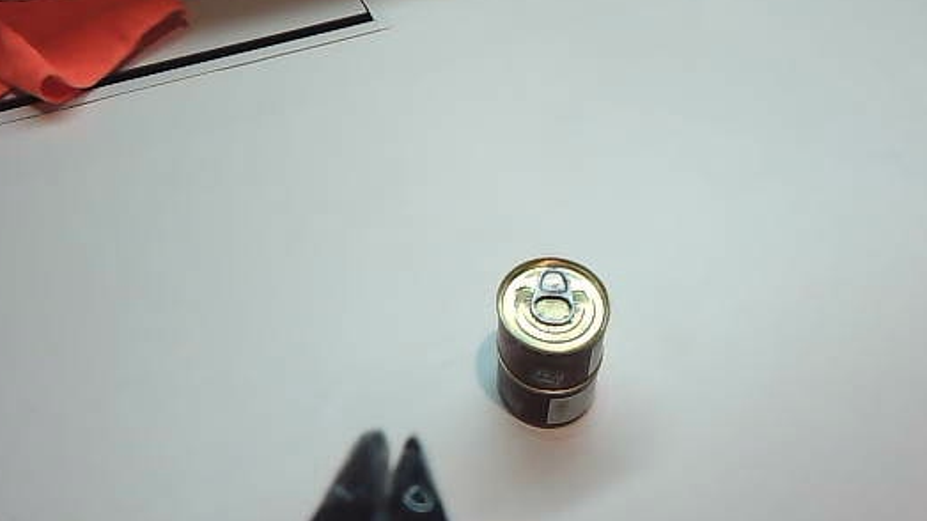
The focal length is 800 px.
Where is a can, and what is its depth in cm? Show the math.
Location: (552, 302)
Endpoints: (498, 342), (603, 342)
Size in the image = 603 − 498 = 105 px
Physical size ≈ 4.9 cm
Depth = focal length × physical size / size in the image = 800 × 4.9 / 105 = 37.3 cm
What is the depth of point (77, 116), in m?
0.590
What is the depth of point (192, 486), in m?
0.394
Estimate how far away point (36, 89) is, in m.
0.578
